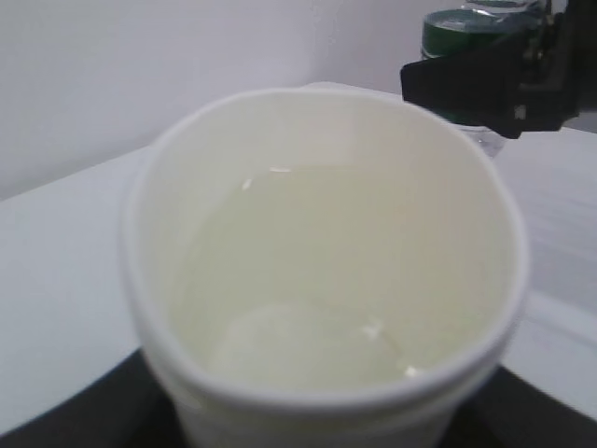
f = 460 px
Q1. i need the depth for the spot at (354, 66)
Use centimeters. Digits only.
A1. 70.3

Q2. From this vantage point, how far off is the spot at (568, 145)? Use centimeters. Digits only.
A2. 48.8

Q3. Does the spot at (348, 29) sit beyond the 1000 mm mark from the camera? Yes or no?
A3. no

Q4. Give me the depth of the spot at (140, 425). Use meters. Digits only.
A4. 0.066

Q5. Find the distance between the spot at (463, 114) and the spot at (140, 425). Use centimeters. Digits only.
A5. 21.7

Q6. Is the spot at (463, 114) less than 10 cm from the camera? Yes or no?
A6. no

